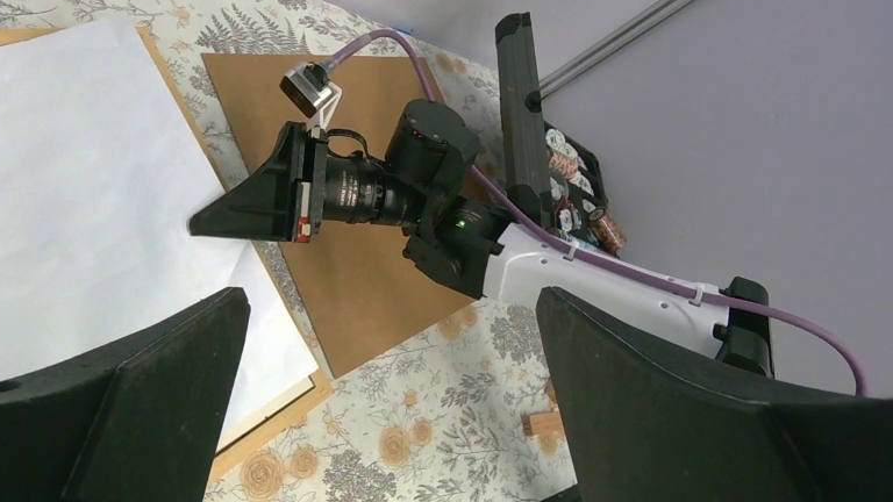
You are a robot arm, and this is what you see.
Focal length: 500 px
Input: How far ahead along the tool axis is the brown board at column 373, row 301 from the TCP, in meters? Leave out the unit.
Output: 0.22
Input: gripper to the sheet at column 62, row 179: go left or go right?
Output: left
Input: I need to line up with the brown board at column 373, row 301. How far sideways, in meters? Leave out the unit. Count right as positive.
Output: -0.03
Input: Along the gripper's forward direction, how far do the fingertips have left to the sheet at column 62, row 179, in meters? Leave out the unit.
Output: 0.22
